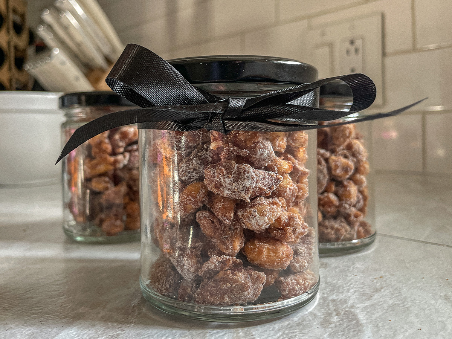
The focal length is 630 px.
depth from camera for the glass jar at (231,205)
~263 mm.
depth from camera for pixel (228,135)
~266 mm.
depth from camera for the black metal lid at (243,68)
~257 mm.
